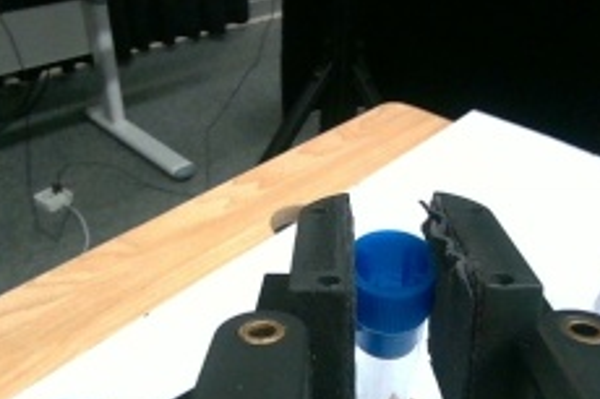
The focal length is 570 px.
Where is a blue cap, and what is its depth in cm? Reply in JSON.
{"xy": [395, 269], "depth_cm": 9.2}
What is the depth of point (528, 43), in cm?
107.7
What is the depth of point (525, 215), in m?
0.44
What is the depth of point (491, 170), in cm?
48.8
